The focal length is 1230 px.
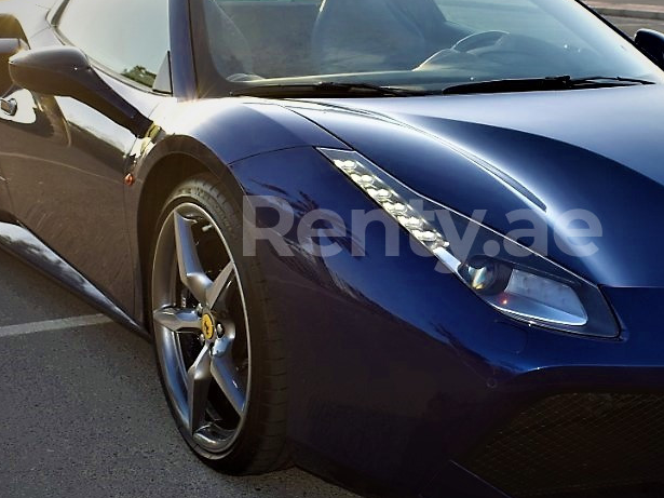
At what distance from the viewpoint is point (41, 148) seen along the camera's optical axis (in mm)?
4019

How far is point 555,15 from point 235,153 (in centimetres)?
154

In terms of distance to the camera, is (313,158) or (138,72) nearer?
(313,158)

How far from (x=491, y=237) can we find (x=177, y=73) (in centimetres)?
130

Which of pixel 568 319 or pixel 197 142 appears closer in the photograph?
pixel 568 319

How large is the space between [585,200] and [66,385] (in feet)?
5.97

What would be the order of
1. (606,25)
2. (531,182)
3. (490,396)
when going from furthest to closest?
(606,25)
(531,182)
(490,396)

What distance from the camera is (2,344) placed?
4116 millimetres

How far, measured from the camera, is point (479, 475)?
7.57ft

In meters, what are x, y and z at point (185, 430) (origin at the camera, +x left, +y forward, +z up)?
(0.37, 3.15, -0.46)

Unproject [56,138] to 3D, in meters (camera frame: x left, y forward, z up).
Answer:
(0.85, 3.89, 0.34)

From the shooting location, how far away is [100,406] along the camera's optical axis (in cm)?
354

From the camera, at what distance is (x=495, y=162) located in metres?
2.71

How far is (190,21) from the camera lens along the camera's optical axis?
352 centimetres

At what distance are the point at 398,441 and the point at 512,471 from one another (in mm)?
229

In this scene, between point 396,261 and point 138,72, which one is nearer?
point 396,261

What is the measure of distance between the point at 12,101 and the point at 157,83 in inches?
42.1

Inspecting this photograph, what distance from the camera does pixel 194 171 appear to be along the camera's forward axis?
3089 mm

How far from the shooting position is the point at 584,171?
8.86 ft

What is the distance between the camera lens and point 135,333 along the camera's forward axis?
3540 millimetres

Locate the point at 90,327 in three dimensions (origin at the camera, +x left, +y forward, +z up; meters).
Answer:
(0.82, 4.26, -0.27)

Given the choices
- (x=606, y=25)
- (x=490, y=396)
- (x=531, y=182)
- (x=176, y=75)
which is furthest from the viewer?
(x=606, y=25)

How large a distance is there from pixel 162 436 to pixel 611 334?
149 centimetres
